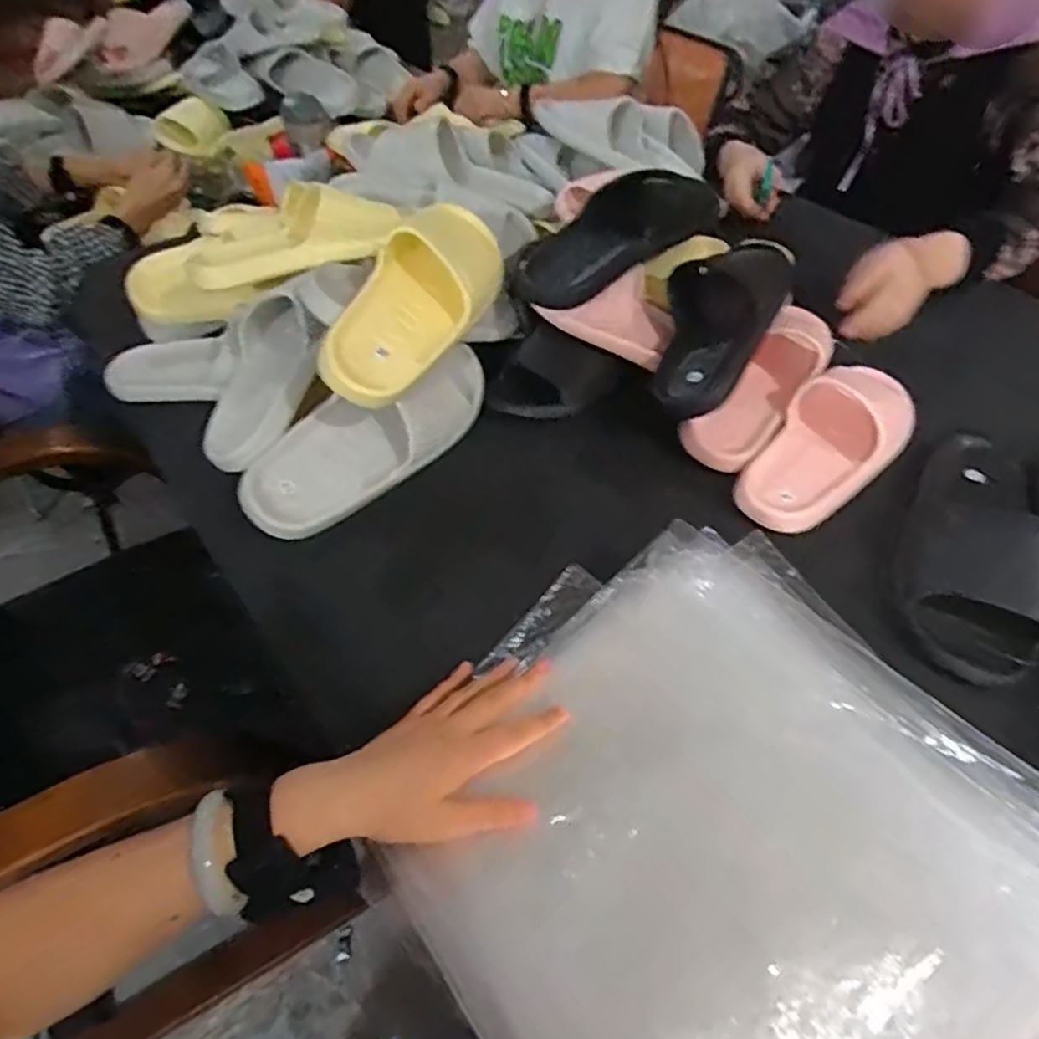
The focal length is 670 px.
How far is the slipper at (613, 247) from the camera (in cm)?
71.2
